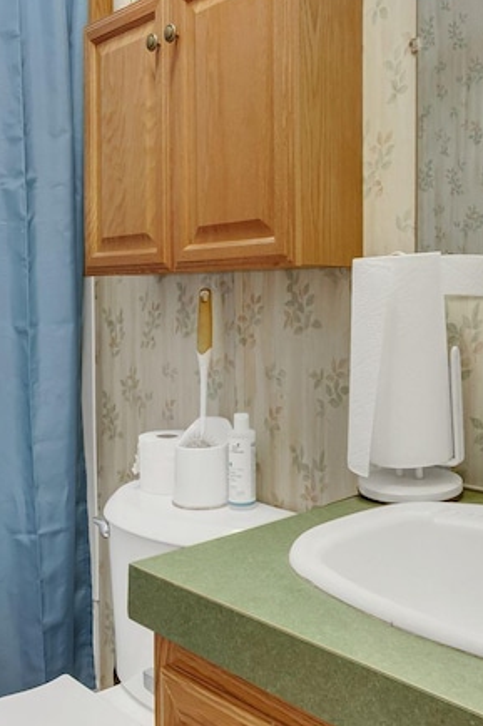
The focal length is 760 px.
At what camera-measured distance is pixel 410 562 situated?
0.97 m

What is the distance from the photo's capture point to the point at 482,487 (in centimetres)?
115

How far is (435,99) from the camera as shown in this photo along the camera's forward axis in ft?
3.92

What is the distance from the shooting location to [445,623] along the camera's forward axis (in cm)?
66

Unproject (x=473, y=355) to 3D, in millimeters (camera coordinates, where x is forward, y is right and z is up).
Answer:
(1154, 360, 12)

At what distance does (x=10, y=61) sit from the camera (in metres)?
1.71

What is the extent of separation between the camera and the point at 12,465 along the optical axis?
69.2 inches

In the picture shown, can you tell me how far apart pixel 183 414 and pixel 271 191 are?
2.18ft

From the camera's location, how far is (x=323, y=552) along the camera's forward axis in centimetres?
88

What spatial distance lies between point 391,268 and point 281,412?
494 millimetres

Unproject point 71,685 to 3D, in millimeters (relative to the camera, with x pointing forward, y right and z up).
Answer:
(1445, -317, -603)

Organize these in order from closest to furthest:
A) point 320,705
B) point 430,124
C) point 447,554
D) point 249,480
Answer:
point 320,705, point 447,554, point 430,124, point 249,480

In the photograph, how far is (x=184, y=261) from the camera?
1409 mm

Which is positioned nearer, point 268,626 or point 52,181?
point 268,626

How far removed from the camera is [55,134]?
1.79m

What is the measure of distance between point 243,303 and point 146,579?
32.6 inches

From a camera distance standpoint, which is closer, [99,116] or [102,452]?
[99,116]

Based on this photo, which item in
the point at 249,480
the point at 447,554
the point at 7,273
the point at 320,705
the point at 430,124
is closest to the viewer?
the point at 320,705

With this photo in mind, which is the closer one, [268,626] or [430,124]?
[268,626]

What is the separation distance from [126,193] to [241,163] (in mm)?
355

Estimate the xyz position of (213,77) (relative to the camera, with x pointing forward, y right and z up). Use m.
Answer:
(1.33, -0.05, 0.50)

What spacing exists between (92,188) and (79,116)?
298 mm

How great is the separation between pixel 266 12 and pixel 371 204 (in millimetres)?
360
